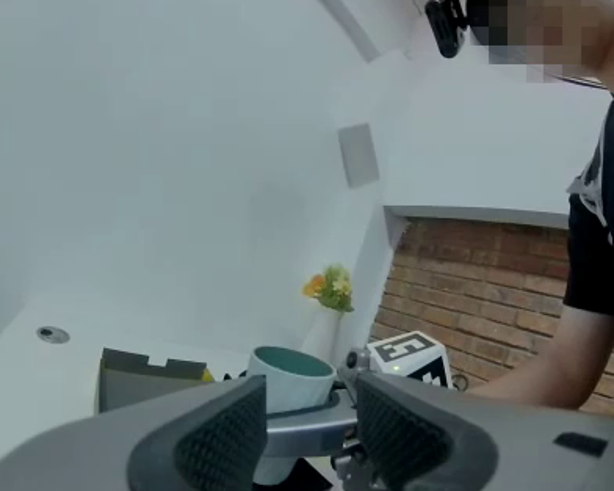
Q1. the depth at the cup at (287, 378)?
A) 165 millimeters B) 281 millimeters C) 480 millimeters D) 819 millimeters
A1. A

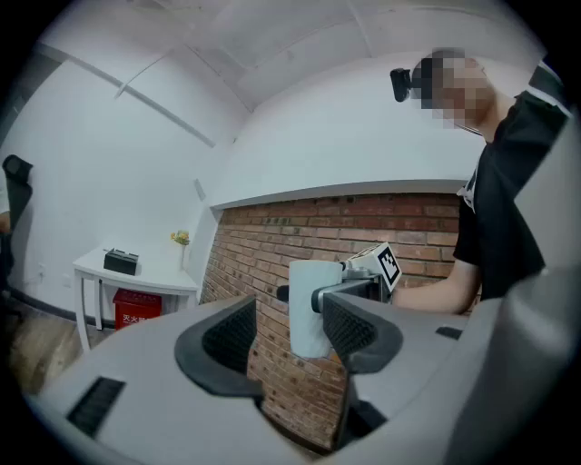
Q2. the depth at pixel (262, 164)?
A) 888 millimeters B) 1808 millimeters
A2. A

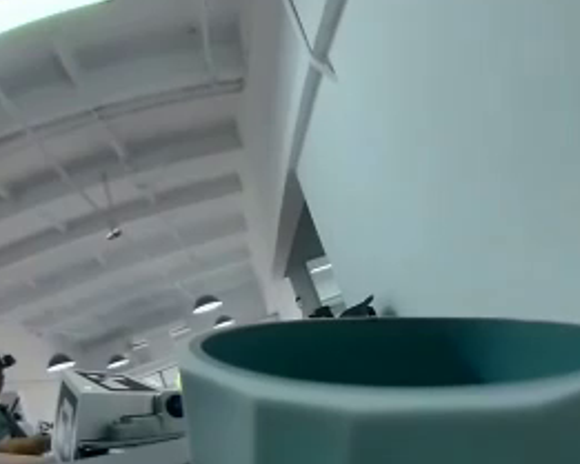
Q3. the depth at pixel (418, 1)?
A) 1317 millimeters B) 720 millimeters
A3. B

